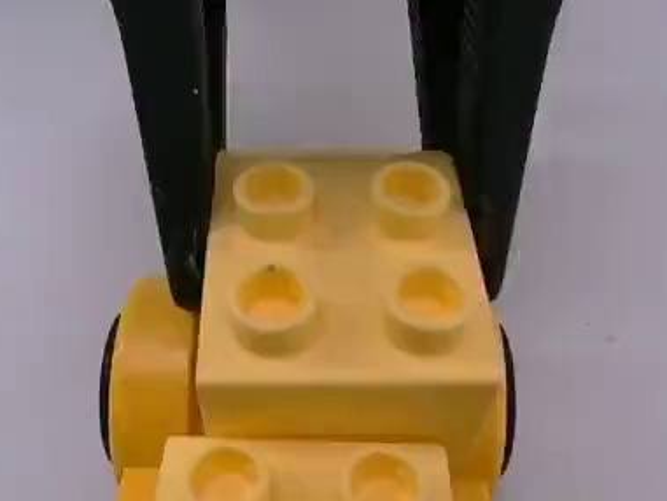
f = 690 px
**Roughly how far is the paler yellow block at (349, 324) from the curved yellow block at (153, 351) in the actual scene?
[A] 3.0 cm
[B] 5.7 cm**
A

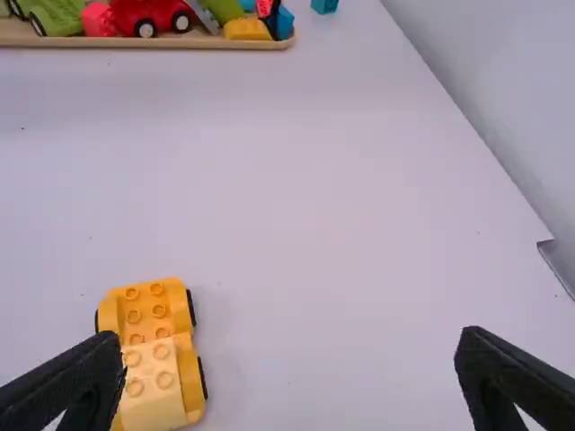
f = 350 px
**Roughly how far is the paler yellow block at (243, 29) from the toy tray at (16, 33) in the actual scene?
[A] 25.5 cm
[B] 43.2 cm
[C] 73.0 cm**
A

